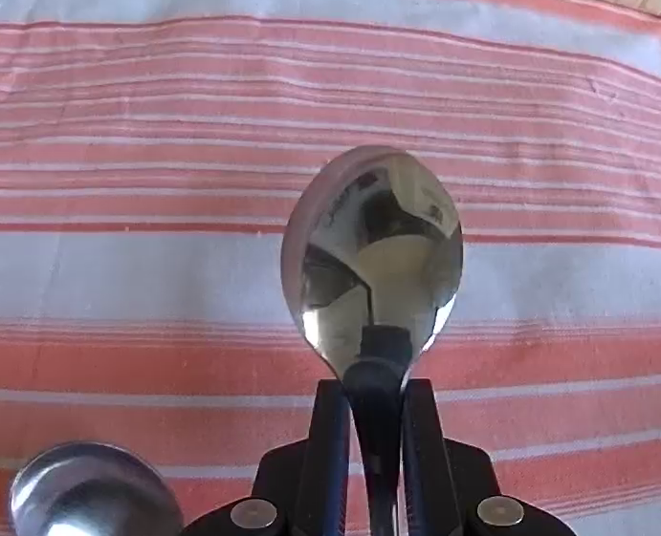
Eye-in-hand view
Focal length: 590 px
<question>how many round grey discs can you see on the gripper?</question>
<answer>two</answer>
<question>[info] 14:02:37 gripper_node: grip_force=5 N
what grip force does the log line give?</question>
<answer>5 N</answer>
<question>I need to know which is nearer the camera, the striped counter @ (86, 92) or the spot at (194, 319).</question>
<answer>The spot at (194, 319).</answer>
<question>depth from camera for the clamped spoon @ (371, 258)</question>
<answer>133 mm.</answer>
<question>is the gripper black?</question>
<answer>yes, it is</answer>
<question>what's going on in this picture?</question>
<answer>a black gripper is holding a shiny metal spoon above a striped cloth, with another shiny, rounded metal object partly in view at the lower left.</answer>
